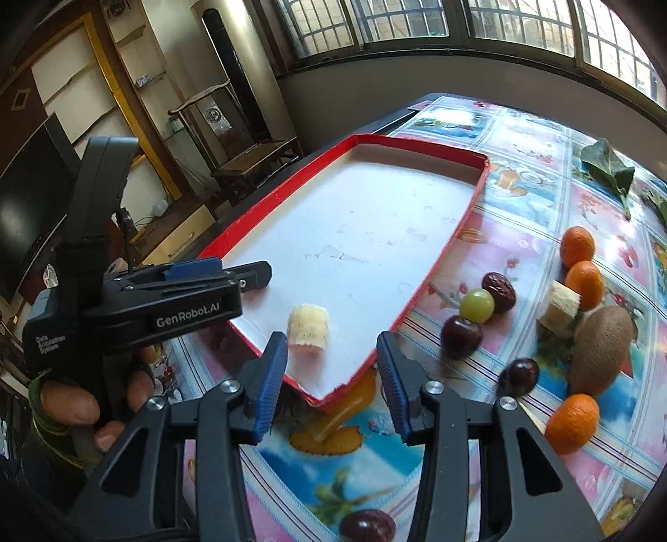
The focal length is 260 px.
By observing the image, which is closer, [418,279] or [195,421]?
[195,421]

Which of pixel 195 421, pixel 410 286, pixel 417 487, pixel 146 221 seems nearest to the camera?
pixel 195 421

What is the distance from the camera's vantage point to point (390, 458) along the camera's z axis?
0.374ft

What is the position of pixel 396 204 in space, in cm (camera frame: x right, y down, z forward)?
(6.5, -7.1, 24.5)

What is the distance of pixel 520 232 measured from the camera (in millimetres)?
183

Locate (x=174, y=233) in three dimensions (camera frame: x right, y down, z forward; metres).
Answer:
(-0.971, -0.259, 1.370)

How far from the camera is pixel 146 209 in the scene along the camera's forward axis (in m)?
1.51

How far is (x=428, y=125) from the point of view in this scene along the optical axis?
364 millimetres

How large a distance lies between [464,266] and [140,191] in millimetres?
2015

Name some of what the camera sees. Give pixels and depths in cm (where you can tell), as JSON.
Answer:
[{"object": "date", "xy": [499, 292], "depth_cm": 14.1}, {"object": "green grape", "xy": [477, 305], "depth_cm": 13.9}, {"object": "banana chunk", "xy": [561, 307]}, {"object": "kiwi", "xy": [600, 350]}]

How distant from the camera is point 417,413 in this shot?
66mm

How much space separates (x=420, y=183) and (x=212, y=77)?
1836 millimetres

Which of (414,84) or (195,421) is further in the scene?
(414,84)

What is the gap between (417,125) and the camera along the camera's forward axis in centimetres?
37.2

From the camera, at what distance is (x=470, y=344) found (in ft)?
0.42

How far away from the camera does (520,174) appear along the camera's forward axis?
0.23m

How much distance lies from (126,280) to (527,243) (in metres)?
0.31

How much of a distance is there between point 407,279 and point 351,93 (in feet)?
5.06
